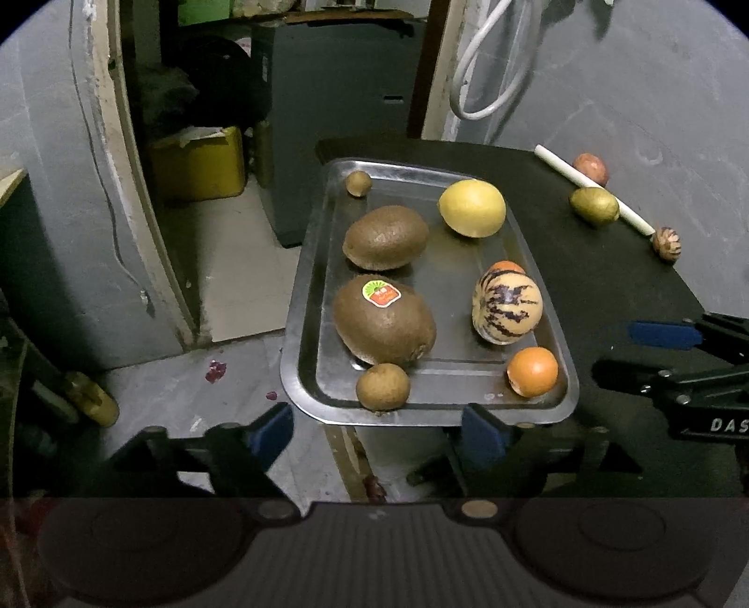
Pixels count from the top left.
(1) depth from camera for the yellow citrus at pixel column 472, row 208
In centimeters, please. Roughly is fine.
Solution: Depth: 29 centimeters.
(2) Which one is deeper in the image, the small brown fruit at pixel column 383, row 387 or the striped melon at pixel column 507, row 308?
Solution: The farther one is the striped melon.
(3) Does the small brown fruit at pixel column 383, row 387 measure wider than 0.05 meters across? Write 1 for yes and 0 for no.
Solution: 0
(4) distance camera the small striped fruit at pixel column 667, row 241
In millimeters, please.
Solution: Depth: 369 millimeters.
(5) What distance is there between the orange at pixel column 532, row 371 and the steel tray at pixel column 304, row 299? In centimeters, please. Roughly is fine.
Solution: Estimated: 16 centimeters.
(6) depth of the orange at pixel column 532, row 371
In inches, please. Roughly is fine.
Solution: Maybe 8 inches.
